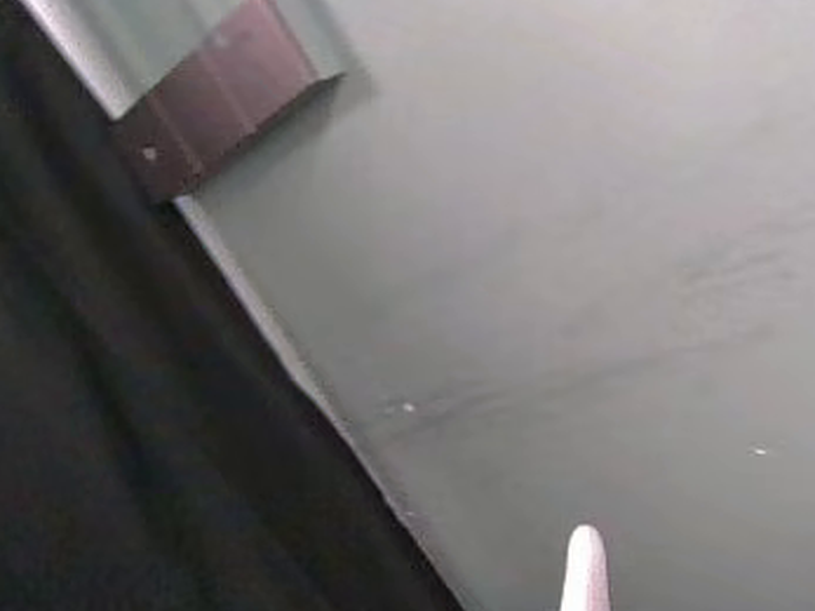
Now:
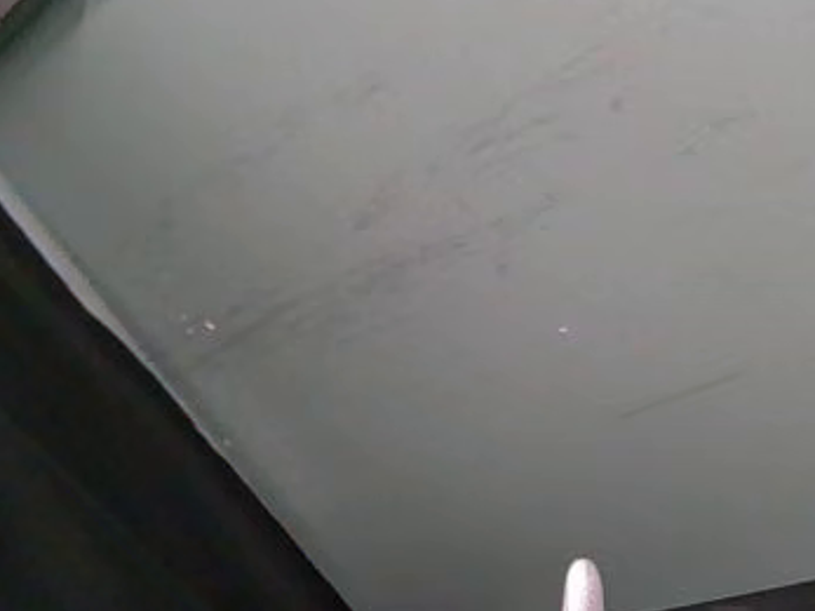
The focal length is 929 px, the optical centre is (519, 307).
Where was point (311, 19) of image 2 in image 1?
[544, 146]
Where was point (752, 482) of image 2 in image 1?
out of view
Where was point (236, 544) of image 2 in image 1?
out of view
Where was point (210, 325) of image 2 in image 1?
[409, 407]
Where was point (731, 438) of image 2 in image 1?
out of view
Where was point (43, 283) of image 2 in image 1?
[261, 356]
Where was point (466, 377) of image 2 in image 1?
[655, 484]
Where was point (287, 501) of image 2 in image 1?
[461, 575]
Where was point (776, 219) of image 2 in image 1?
out of view
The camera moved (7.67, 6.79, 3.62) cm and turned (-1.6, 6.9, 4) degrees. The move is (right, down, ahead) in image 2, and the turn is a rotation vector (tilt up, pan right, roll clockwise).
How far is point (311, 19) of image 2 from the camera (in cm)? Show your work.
In image 1: (544, 146)
Lens distortion: small
With the camera's turn undone = (544, 146) rotated by (1.6, -6.9, -4) degrees = (419, 121)
Parallax in x = 419 - 311 = 108 px
Pixels from centre = 419 - 519 = -100 px
Depth = (focal length · move right - pixels from centre · move ahead) / parallax = (929 · 7.67 - (-100) · 3.62) / 108 = (7125.43 - (-362)) / 108 = 7487.43 / 108 = 69.3 cm
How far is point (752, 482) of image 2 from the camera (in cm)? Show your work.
In image 1: out of view, so can't triangulate
Depth by eye ≈ 76.2 cm
